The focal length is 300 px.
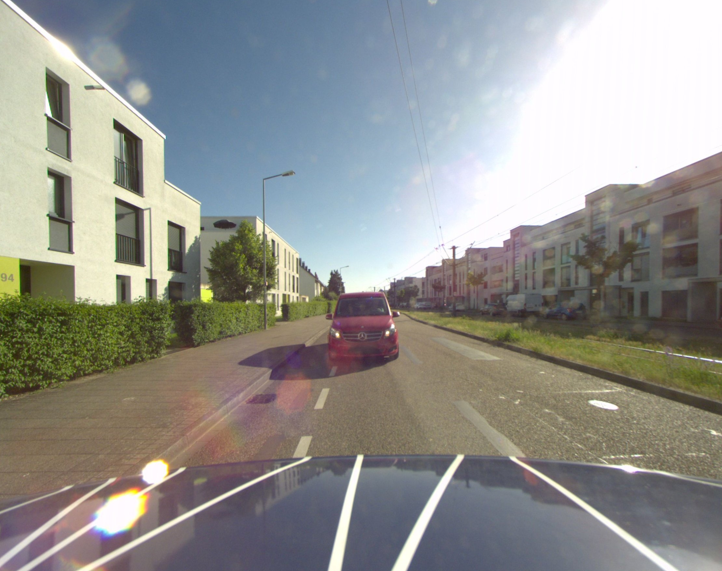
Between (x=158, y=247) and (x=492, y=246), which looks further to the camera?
(x=492, y=246)

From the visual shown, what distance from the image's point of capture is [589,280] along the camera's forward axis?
106 ft

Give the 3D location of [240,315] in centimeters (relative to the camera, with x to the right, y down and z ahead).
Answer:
(-536, 137, 1312)

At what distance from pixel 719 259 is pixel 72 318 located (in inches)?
1350

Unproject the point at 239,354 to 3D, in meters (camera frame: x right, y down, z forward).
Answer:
(-3.78, 2.16, 9.08)

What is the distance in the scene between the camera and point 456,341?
38.5 ft

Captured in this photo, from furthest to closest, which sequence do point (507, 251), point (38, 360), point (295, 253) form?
point (507, 251) → point (295, 253) → point (38, 360)

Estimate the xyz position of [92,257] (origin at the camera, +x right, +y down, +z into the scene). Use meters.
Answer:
(-8.94, -0.90, 10.00)

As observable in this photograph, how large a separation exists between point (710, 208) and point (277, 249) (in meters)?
36.1

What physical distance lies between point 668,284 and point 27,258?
1482 inches

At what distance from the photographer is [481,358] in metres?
8.22

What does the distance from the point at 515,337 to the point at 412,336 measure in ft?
15.7

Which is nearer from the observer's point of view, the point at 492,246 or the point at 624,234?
the point at 624,234

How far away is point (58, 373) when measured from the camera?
16.6ft

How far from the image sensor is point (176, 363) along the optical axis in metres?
7.63

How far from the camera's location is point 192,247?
16.1 meters

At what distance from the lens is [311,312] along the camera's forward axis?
98.8 ft

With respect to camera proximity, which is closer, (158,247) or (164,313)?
(164,313)

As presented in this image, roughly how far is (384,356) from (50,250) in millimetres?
10105

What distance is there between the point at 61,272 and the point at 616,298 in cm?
3652

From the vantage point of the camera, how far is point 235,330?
12686 mm

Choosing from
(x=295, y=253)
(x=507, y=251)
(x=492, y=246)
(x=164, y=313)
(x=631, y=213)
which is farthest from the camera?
(x=492, y=246)

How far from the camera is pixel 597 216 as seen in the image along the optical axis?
32.7 metres
